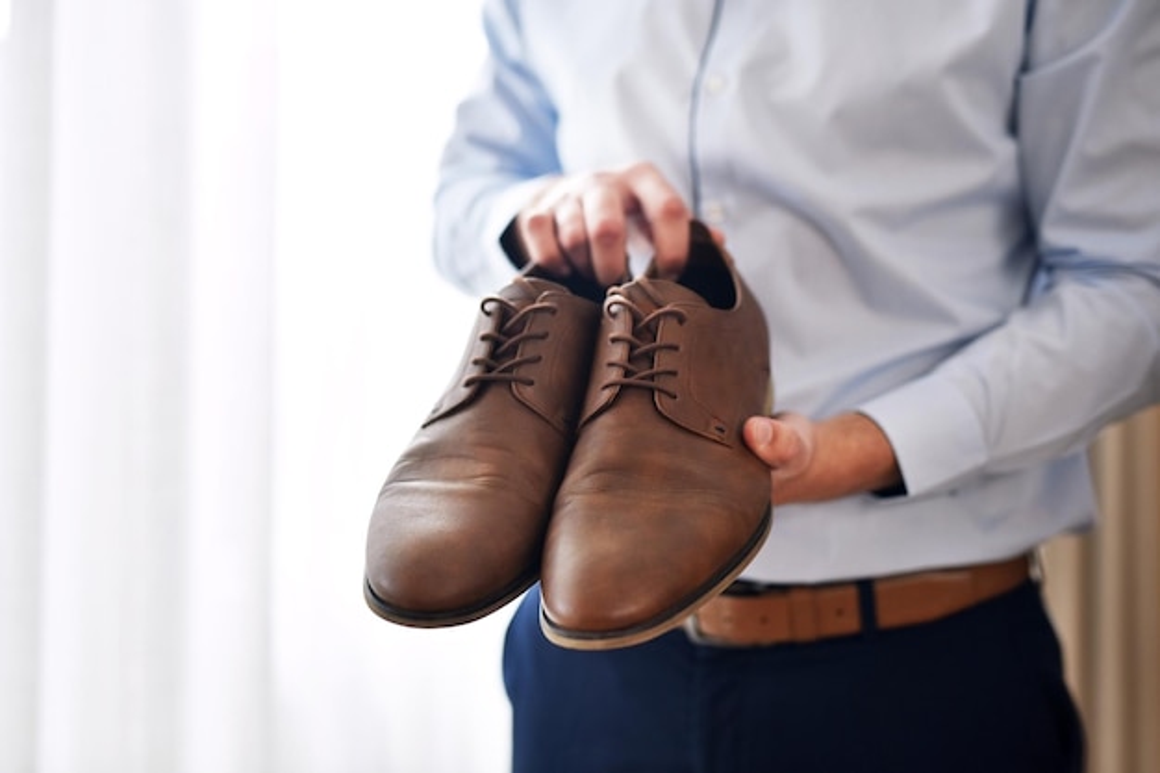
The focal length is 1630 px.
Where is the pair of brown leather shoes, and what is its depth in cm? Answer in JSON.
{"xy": [584, 460], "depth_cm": 85.8}
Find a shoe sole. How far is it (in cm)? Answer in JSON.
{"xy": [662, 620], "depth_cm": 78.5}
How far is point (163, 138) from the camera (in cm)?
122.2
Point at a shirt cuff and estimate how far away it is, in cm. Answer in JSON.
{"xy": [929, 434], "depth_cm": 95.8}
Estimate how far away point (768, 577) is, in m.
0.990
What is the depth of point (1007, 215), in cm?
105.9
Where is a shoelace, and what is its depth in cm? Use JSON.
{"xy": [643, 347], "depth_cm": 89.3}
